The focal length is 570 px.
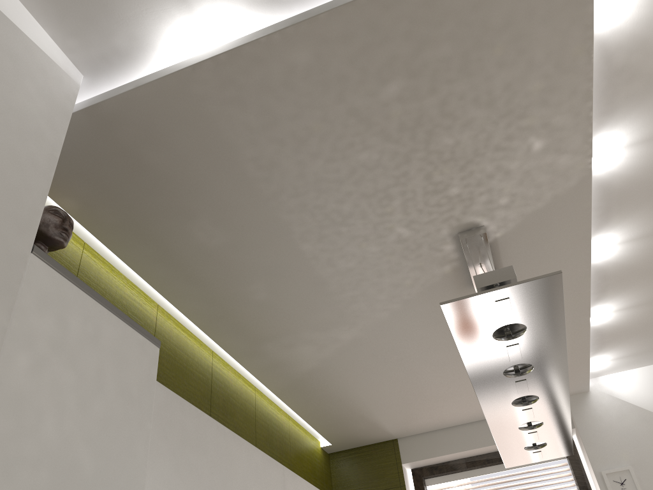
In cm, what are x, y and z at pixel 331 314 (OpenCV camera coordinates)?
(3, 35, 282)

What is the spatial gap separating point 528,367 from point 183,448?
4.06ft

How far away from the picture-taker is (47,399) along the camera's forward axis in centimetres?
124

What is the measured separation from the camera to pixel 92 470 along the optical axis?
1.31 metres

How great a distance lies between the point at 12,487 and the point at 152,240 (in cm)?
126

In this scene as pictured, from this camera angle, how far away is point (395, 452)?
168 inches

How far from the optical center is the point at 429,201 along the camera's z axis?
2228mm

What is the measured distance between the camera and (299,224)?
226cm

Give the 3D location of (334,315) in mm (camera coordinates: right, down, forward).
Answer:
(40, 352, 2828)

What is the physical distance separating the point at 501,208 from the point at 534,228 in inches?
9.2

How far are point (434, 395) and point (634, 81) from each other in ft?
7.80

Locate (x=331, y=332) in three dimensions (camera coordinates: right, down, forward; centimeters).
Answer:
(3, 46, 296)

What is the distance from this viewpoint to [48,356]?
50.5 inches

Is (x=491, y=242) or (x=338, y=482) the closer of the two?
(x=491, y=242)

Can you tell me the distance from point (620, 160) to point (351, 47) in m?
1.28

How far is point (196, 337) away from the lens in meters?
2.94

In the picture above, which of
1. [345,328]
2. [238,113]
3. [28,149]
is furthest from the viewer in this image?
[345,328]

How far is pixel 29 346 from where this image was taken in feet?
4.07

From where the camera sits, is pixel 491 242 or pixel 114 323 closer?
pixel 114 323

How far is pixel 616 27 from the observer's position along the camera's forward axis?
180 centimetres

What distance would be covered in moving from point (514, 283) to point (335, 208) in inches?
34.8

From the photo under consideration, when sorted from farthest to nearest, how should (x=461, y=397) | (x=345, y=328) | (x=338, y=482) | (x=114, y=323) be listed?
1. (x=338, y=482)
2. (x=461, y=397)
3. (x=345, y=328)
4. (x=114, y=323)

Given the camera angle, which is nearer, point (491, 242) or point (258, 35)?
point (258, 35)
